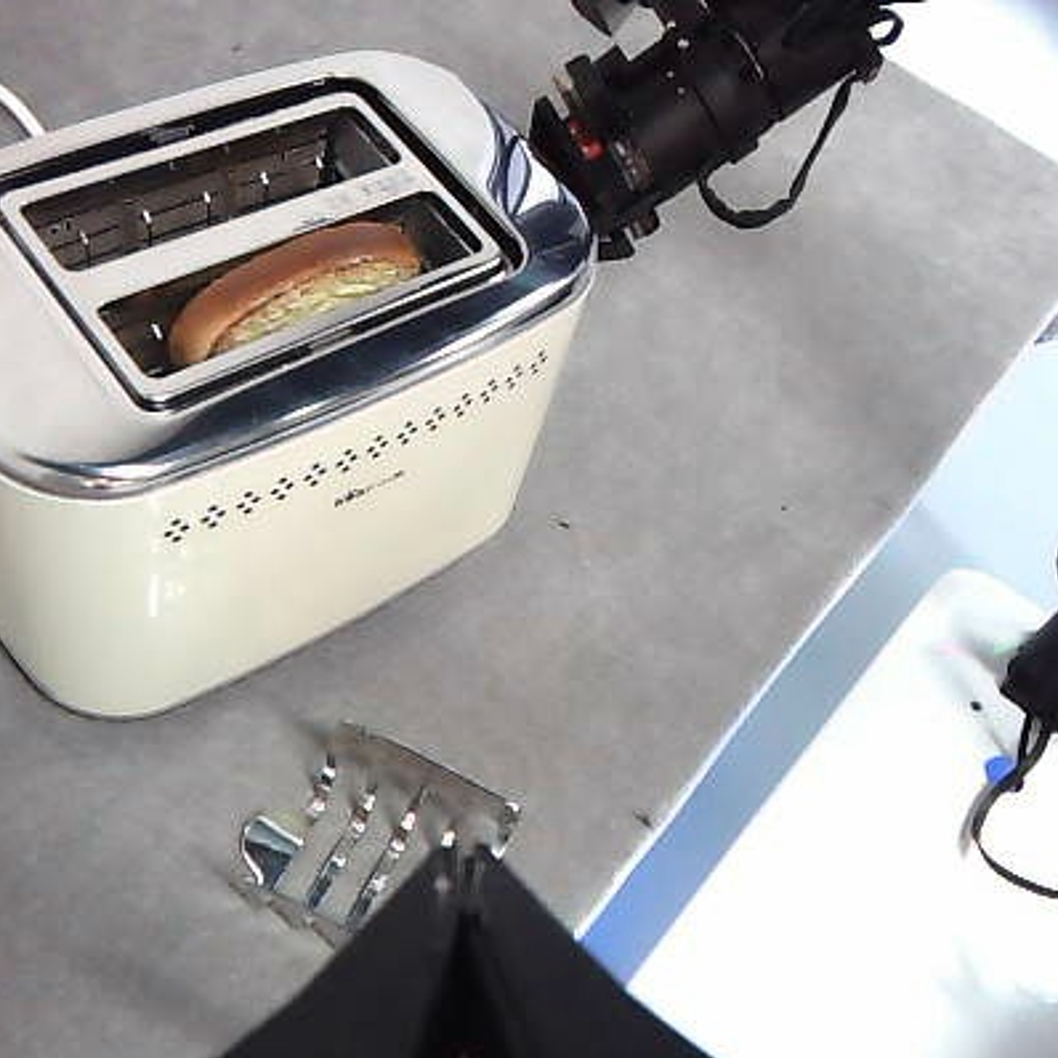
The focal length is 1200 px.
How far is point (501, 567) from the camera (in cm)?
59.4
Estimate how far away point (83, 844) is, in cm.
49.2
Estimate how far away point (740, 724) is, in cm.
57.5
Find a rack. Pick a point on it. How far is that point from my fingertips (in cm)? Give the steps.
Where the fingertips would meet: at (470, 929), depth ≈ 12.3 cm
Rack: at (373, 838), depth ≈ 51.2 cm
Forward = object depth - fingertip depth = 51.2 - 12.3 = 38.9 cm
Right of the fingertips ≈ -3.8 cm
Down from the fingertips ≈ 5.5 cm
Distance = √(forward² + right² + down²) = √(38.9² + (-3.8)² + 5.5²) = 39.5 cm
